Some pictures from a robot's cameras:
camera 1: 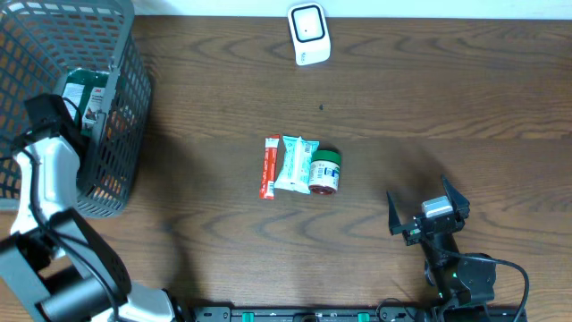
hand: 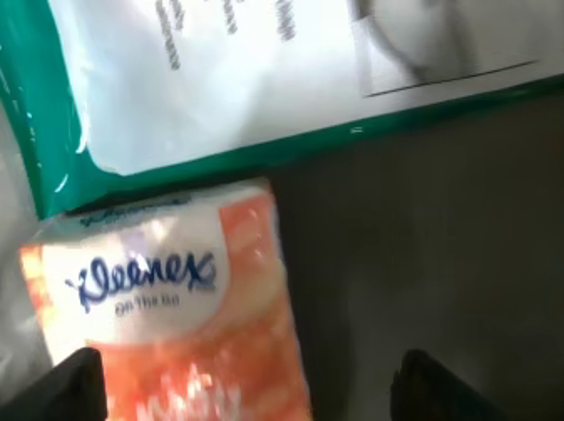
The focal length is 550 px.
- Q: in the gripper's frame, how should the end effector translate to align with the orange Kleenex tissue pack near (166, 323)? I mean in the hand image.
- left: 15 millimeters; up: 1 millimeter
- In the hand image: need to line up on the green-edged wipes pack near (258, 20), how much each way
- right: 3 millimeters; up: 54 millimeters
